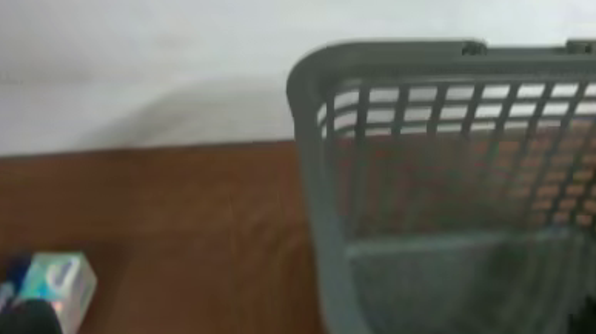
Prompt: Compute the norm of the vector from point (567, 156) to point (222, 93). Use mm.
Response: 425

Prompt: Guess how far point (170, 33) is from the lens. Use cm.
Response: 59.7

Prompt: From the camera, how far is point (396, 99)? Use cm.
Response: 43.8

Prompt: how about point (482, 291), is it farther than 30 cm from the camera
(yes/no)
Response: Yes.

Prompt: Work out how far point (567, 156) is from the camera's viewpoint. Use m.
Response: 0.517

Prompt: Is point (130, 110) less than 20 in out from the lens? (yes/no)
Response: No.

